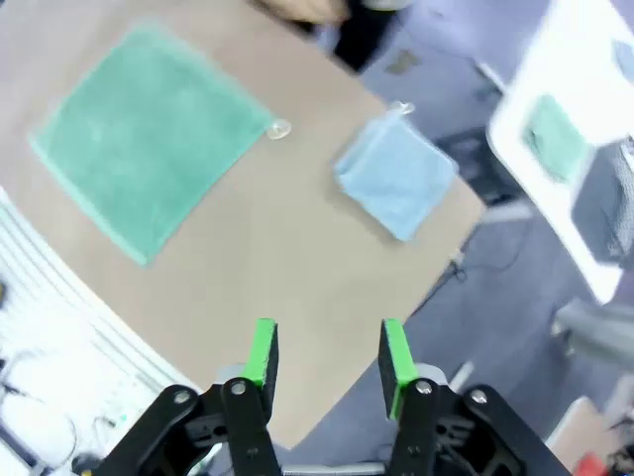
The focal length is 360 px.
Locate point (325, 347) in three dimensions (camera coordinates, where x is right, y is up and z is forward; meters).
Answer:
(0.011, -0.175, 0.592)

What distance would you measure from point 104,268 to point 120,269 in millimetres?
30

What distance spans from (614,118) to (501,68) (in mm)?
1124

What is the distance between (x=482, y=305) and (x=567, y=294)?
27.07 inches

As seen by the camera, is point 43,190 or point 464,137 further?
point 464,137

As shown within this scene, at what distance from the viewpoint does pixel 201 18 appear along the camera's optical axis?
1.831ft

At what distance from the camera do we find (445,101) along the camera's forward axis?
163.9 centimetres

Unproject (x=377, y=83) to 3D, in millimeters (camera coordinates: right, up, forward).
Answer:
(279, 754, 1568)

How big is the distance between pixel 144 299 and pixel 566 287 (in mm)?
2162

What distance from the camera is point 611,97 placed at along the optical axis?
805 millimetres

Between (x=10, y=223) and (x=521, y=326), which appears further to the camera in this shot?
(x=521, y=326)

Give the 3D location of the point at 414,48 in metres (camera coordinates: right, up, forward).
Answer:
(0.493, 1.006, 1.618)

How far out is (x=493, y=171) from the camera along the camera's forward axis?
1.196m

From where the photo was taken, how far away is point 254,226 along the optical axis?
0.572 metres

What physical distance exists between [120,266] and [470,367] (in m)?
1.623

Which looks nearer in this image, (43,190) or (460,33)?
(43,190)

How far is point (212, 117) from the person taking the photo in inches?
22.06

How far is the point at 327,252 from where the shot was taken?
0.596 meters

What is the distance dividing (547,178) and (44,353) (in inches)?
47.85

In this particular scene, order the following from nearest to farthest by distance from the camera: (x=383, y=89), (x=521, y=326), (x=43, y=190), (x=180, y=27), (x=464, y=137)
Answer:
(x=43, y=190) → (x=180, y=27) → (x=464, y=137) → (x=383, y=89) → (x=521, y=326)

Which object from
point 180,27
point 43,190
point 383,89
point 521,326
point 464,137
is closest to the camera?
point 43,190

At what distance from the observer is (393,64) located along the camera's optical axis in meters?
1.590

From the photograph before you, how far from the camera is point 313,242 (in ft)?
1.941
